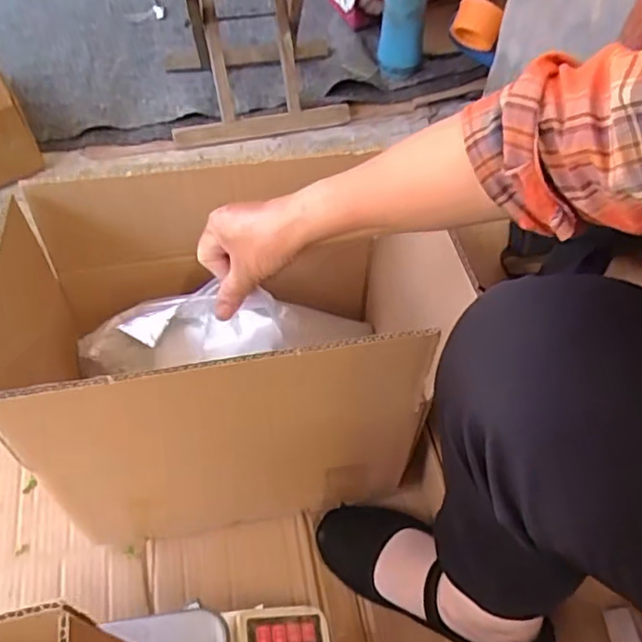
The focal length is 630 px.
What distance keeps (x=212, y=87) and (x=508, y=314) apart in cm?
87.9

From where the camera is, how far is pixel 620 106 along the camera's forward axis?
11.78 inches

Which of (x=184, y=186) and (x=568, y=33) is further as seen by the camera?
(x=568, y=33)

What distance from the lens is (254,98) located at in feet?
3.449

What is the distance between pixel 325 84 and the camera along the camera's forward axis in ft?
3.323

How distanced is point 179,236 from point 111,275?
0.084m

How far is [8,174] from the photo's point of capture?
910 millimetres

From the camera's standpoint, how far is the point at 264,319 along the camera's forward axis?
1.816ft

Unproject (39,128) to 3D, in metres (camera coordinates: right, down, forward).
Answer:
(-0.441, -0.304, 0.993)

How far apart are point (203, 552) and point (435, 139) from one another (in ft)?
1.515

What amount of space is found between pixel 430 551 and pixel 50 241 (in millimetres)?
455

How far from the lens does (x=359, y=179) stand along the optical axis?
0.443 metres

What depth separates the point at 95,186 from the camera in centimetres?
54.1

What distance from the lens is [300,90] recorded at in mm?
1021

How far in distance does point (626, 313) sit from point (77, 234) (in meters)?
0.468

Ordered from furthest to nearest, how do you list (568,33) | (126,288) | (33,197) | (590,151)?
(568,33) → (126,288) → (33,197) → (590,151)

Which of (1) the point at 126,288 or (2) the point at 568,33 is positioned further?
(2) the point at 568,33

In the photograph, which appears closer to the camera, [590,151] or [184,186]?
[590,151]

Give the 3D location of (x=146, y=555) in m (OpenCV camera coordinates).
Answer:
(-0.173, 0.232, 0.631)

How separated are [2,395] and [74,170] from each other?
653 millimetres

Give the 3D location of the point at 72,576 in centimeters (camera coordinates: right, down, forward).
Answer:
(-24.1, 24.8, 62.0)

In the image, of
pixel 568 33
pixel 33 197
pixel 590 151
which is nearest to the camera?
pixel 590 151

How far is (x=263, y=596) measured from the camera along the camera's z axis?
2.070 feet
